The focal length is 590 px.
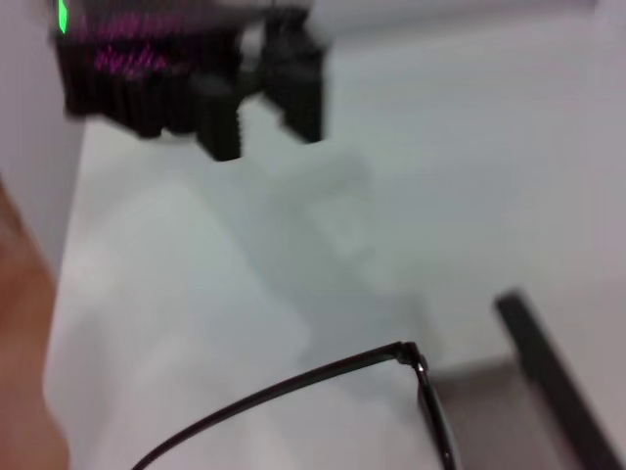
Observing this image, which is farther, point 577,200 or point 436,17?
point 436,17

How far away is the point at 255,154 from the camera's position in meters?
0.50

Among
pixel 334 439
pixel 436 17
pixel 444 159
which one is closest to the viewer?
pixel 334 439

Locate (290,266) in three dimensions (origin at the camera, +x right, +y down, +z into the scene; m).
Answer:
(-0.020, 0.021, 0.417)

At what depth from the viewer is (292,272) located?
16.30 inches

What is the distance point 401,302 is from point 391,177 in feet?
0.38

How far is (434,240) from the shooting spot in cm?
41.5

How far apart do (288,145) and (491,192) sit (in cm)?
17.1

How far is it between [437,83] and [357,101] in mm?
73

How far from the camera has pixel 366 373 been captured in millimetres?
357

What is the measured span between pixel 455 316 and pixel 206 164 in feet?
0.79

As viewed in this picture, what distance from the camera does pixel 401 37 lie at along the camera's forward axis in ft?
1.95

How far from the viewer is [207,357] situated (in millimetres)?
370

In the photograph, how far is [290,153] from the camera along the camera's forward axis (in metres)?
0.50

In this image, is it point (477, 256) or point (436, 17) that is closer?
point (477, 256)

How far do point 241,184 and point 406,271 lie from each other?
160 millimetres

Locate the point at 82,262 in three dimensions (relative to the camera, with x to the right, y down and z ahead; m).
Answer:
(-0.171, 0.019, 0.430)

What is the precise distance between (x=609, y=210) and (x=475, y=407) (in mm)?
194

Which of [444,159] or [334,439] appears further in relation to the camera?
[444,159]

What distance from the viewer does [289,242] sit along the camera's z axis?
433mm

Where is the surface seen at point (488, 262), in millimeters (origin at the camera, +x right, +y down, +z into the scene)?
(113, 17, 399)

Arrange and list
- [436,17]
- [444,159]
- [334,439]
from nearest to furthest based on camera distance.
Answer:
[334,439], [444,159], [436,17]

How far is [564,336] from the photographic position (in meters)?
0.36
